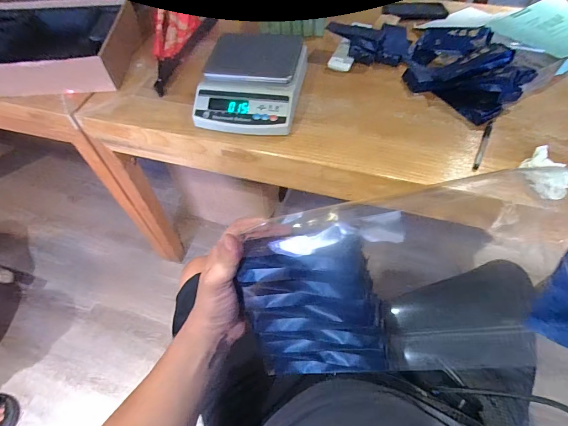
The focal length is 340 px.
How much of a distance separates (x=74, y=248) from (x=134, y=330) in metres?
0.446

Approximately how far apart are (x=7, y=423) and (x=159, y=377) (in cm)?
105.6

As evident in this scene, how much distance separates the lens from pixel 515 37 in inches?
28.99

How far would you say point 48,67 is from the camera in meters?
0.692

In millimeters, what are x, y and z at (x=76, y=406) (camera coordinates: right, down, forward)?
(-625, 585, 1030)

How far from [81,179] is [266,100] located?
1231 mm

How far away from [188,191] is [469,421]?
1.109 meters

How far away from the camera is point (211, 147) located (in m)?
0.674

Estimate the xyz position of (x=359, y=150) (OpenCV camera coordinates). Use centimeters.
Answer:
(14.2, -11.7, 63.5)

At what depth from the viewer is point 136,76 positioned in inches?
31.14

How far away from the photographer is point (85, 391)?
1.056m

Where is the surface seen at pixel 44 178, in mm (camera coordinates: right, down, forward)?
(-1045, -151, 1493)

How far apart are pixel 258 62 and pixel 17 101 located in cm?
54.6

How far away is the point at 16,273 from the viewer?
4.072 ft

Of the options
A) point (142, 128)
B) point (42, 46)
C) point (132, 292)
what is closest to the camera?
point (142, 128)

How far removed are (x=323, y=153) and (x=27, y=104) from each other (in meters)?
0.671

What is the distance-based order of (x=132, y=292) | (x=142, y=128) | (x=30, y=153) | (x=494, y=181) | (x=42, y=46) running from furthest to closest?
(x=30, y=153), (x=132, y=292), (x=42, y=46), (x=142, y=128), (x=494, y=181)

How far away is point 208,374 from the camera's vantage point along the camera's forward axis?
1.186ft

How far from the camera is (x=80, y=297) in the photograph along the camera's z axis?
122.6 centimetres

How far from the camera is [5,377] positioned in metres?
1.081

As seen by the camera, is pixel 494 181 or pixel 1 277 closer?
pixel 494 181

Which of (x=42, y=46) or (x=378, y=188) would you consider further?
(x=42, y=46)
